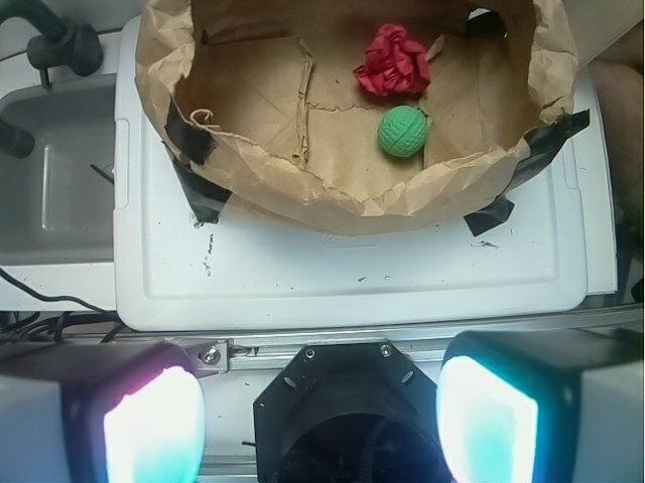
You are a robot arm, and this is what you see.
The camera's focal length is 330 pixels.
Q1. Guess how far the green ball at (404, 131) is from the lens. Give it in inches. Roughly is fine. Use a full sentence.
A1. The green ball at (404, 131) appears at a camera distance of 10 inches.

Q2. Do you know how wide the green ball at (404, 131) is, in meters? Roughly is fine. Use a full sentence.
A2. The real width of the green ball at (404, 131) is roughly 0.04 meters.

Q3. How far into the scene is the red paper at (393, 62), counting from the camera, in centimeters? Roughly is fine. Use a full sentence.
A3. From where the picture was taken, the red paper at (393, 62) is about 25 centimeters away.

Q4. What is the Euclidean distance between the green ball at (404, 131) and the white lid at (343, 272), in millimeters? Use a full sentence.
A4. The 3D distance between the green ball at (404, 131) and the white lid at (343, 272) comes to 123 millimeters.

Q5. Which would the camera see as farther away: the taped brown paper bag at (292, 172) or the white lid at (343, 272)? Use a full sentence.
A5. Of the taped brown paper bag at (292, 172) and the white lid at (343, 272), the one with the larger depth is the white lid.

